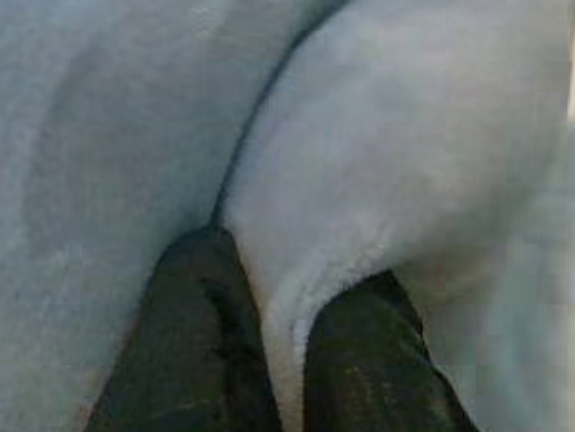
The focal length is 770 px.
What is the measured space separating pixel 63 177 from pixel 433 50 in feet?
0.170

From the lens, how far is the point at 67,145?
0.092 m

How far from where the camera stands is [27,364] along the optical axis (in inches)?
3.15

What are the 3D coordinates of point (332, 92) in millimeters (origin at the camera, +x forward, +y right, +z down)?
(100, 6, -16)

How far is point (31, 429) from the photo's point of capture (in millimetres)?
77

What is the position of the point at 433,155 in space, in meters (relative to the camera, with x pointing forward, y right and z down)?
(0.091, 0.017, -0.007)

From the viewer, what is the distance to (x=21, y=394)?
0.078m

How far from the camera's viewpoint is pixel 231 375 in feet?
0.216

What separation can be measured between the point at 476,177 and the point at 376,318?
0.030 meters

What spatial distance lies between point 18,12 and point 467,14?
0.206 ft

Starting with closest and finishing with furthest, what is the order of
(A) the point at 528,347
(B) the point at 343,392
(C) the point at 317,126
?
(B) the point at 343,392 → (C) the point at 317,126 → (A) the point at 528,347

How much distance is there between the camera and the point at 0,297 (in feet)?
0.270

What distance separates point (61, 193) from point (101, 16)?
2.5 cm

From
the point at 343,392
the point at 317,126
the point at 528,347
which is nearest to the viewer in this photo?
the point at 343,392

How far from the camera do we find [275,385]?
0.233ft

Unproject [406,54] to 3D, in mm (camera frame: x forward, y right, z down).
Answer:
(104, 16, -21)

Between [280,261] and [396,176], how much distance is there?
0.055 ft

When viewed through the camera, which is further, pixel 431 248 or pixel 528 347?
pixel 528 347

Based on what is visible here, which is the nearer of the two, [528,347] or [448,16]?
[448,16]

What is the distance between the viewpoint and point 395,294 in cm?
7.6

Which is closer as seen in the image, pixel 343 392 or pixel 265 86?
pixel 343 392

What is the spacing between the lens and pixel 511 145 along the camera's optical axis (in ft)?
0.335
